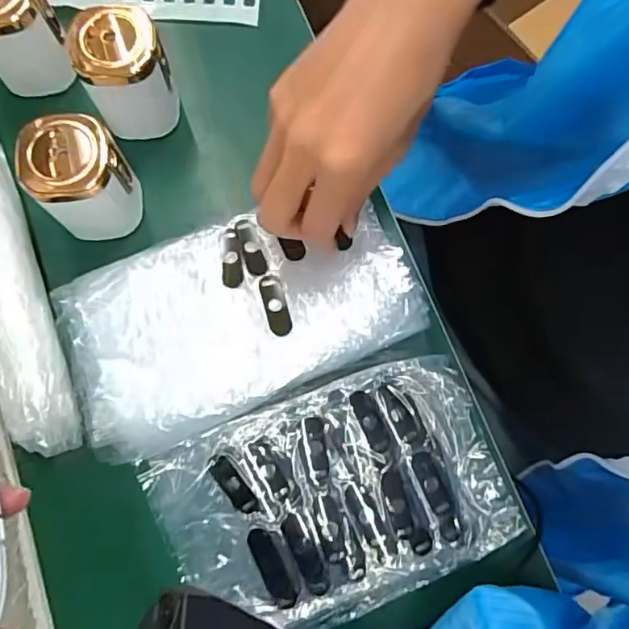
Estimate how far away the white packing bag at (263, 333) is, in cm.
34.5
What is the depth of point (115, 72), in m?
0.335
